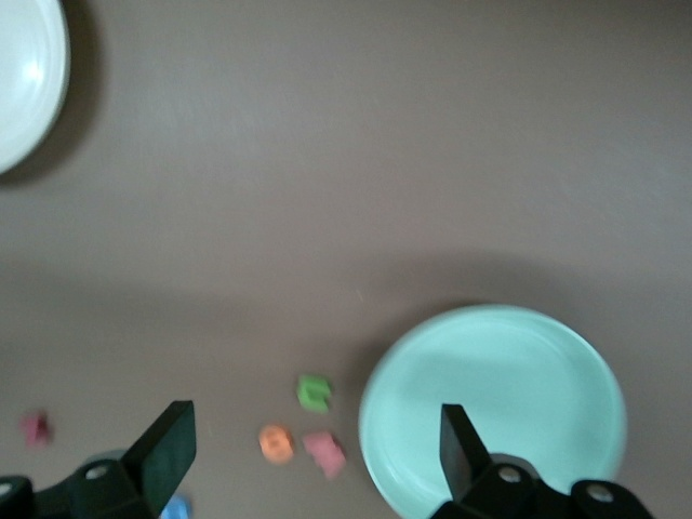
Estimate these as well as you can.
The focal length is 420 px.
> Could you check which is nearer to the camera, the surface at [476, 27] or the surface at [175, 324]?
the surface at [476, 27]
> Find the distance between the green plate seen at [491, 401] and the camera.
33.3cm
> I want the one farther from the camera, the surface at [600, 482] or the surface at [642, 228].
the surface at [642, 228]
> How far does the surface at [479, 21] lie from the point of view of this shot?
29.6cm
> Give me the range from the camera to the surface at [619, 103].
30.0cm
